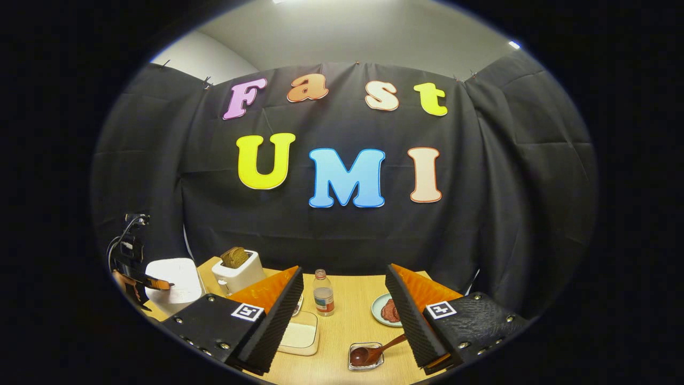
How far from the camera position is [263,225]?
77.7 cm

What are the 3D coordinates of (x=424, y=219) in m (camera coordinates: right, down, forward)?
(0.390, 0.133, 0.768)

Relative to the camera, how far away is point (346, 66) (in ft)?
2.57

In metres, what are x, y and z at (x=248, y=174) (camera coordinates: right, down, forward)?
(-0.473, -0.120, 0.761)

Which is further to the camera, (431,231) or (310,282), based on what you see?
(431,231)

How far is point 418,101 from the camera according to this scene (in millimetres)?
774

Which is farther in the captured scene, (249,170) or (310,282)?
(249,170)

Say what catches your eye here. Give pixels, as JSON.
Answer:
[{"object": "chopstick holder", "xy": [374, 363]}, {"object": "table", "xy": [342, 331]}]

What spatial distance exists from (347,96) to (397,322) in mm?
1113

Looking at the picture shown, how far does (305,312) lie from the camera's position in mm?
442

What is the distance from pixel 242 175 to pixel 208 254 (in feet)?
2.03

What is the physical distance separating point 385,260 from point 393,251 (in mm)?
66

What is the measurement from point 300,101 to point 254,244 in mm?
882

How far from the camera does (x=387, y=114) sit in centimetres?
77.5

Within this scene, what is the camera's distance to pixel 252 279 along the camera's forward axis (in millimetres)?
523

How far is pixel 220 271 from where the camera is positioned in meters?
0.42

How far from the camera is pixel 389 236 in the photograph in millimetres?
774
